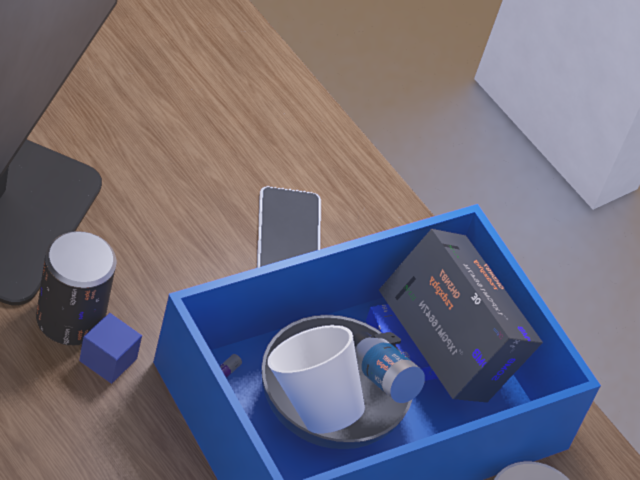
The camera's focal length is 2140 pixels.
As the crow flies, the phone at column 287, row 224 to the box at column 459, row 316 is 0.27 meters.
As the crow flies, the cup at column 320, row 377 to the can at column 74, row 286 is 0.27 meters.
As the crow flies, the surface at column 153, row 193 to the surface at column 321, row 320 is 0.27 meters.
As the crow flies, the surface at column 54, row 252 to the surface at column 280, row 5 is 1.80 meters.
As the crow flies, the surface at column 1, row 346 to the surface at column 230, row 363 is 0.24 meters.
Judging by eye, the cup at column 320, row 377 is 2.15 meters from the camera.
